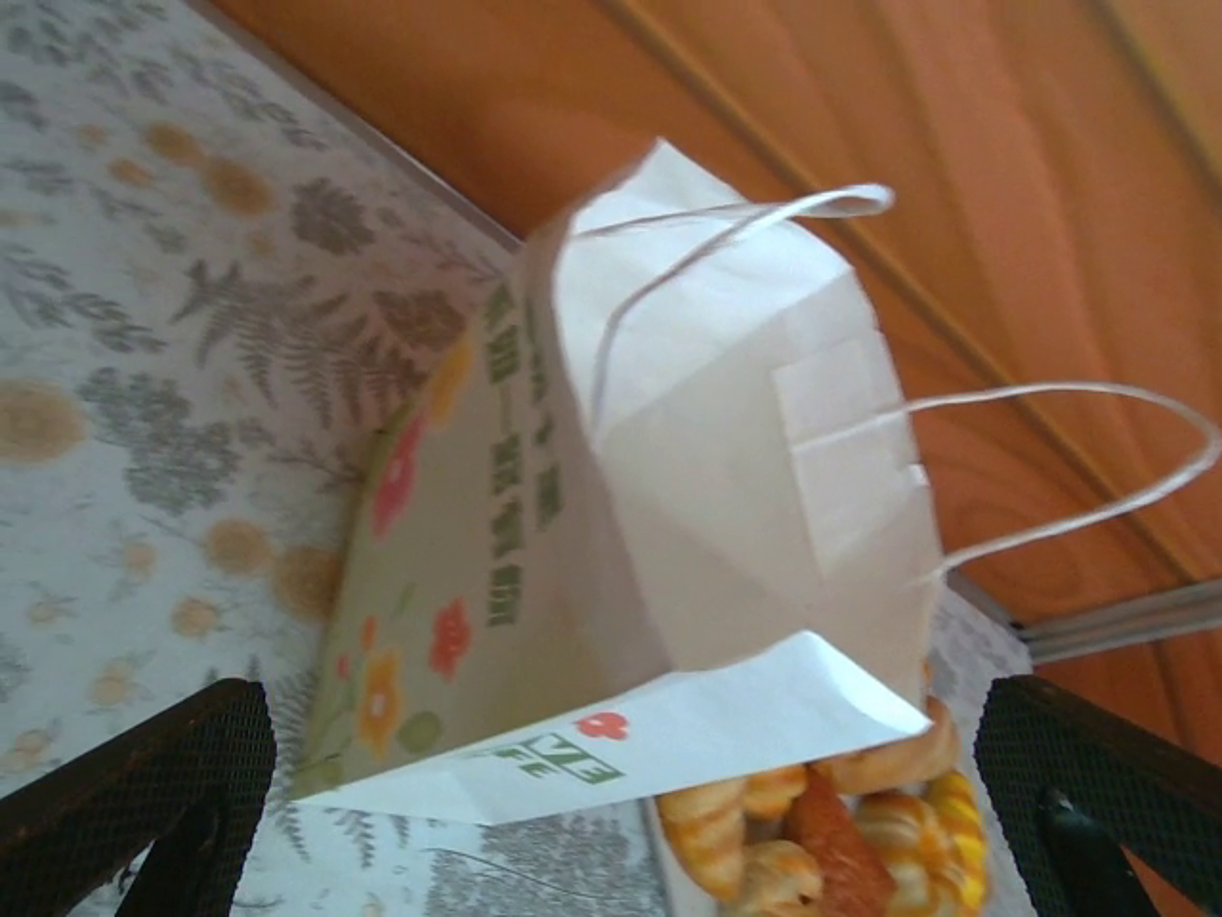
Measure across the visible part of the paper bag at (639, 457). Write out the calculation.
True size ≈ 26.7 cm
Edges: (605, 804), (671, 148)
Size in pixels = √((671 − 605)² + (804 − 148)²) = 659 px
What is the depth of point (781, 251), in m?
0.314
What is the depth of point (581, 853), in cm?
42.6
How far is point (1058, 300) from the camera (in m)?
0.599
